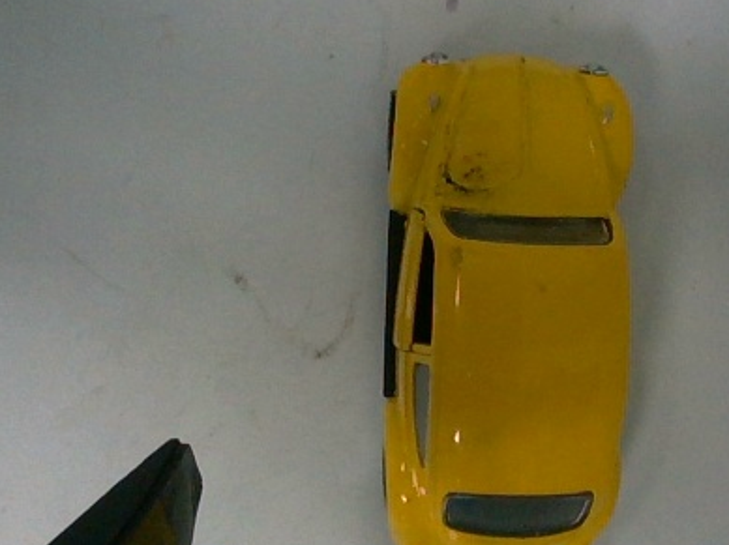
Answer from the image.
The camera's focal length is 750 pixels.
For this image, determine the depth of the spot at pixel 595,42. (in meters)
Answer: 0.159 meters.
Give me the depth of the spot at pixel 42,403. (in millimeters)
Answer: Depth: 153 millimeters.
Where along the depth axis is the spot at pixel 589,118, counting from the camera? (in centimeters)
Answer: 13.2 centimeters or so.
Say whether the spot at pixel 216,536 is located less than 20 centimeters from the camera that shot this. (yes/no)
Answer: yes
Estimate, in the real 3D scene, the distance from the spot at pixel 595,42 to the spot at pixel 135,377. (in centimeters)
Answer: About 12.0 centimeters, straight-line.
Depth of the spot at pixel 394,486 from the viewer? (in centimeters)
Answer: The spot at pixel 394,486 sits about 13.5 centimeters away.
